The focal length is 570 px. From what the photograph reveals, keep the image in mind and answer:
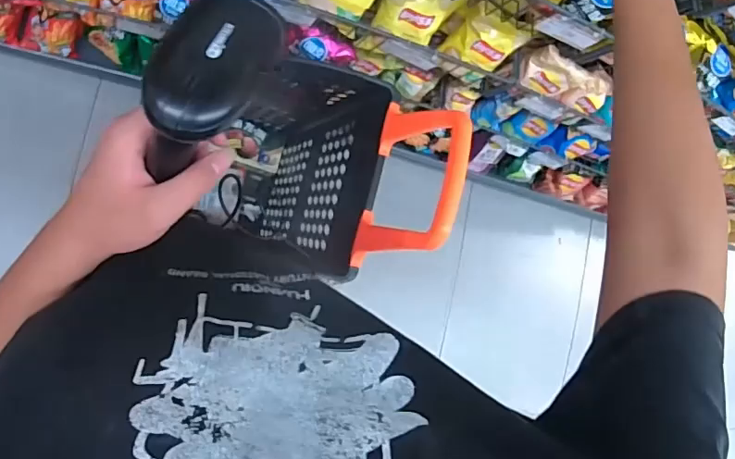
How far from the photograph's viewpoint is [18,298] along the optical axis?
34.3 cm

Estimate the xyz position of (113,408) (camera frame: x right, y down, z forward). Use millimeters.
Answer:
(-128, 97, 266)

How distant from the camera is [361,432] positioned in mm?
302

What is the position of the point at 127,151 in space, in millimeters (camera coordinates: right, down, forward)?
(-152, -48, 336)

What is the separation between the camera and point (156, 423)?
264mm

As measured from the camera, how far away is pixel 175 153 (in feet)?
1.145

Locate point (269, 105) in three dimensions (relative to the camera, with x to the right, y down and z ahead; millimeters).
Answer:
(-241, -306, 1374)

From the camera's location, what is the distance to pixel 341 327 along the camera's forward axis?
414 mm

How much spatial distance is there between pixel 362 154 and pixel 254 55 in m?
0.787

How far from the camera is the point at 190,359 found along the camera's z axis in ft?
1.092

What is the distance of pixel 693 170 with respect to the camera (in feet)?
1.186

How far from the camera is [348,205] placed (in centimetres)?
107.5

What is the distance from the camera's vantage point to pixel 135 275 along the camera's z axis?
39.7 centimetres
